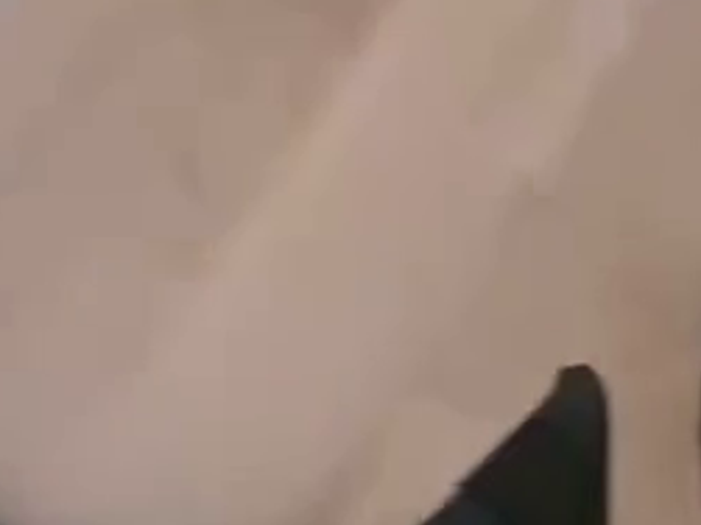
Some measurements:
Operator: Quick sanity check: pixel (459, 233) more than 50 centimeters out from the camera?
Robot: no
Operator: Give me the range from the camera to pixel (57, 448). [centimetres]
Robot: 36.8 centimeters
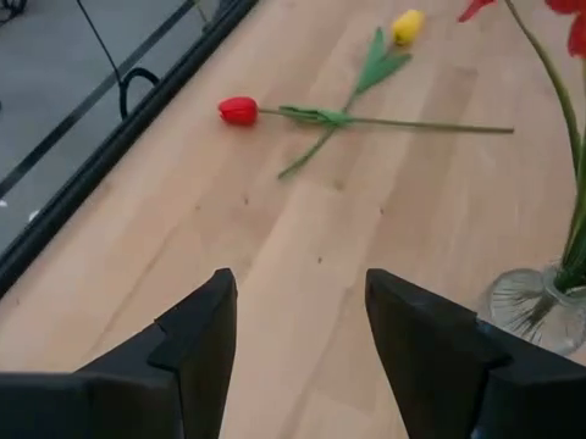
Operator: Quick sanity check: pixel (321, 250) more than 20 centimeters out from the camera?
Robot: yes
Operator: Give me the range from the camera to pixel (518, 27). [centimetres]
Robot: 63.0 centimeters
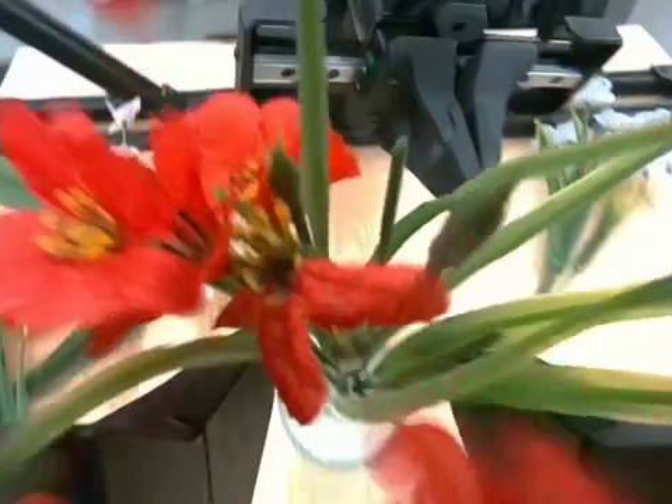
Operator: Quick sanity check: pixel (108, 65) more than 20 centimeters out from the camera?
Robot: yes
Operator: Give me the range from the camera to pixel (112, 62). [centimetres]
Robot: 32.8 centimeters
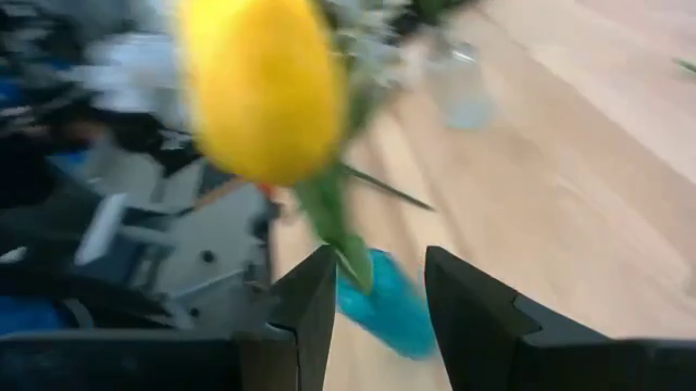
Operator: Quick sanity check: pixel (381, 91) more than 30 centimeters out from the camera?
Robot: yes
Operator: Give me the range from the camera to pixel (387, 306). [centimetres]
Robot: 24.0 centimeters
